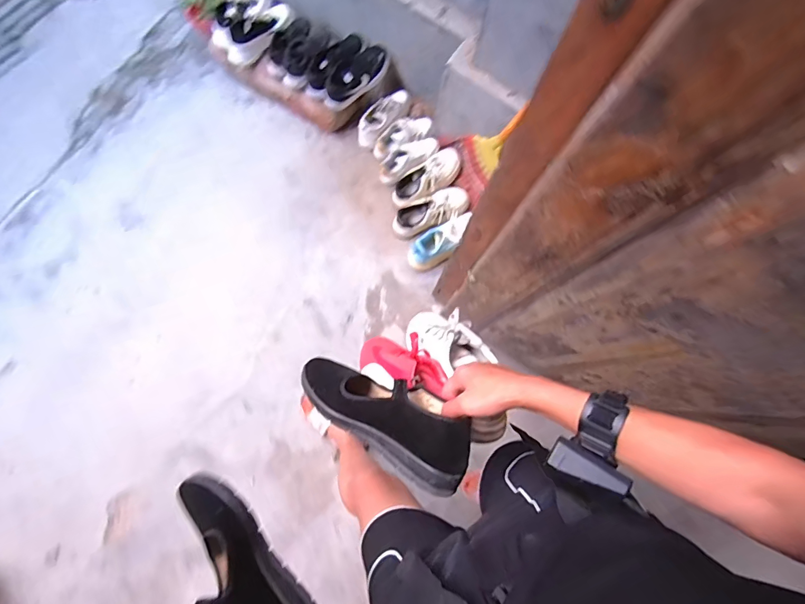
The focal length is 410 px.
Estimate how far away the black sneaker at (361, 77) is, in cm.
132.0
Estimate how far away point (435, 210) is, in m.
1.268
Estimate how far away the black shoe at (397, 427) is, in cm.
50.1
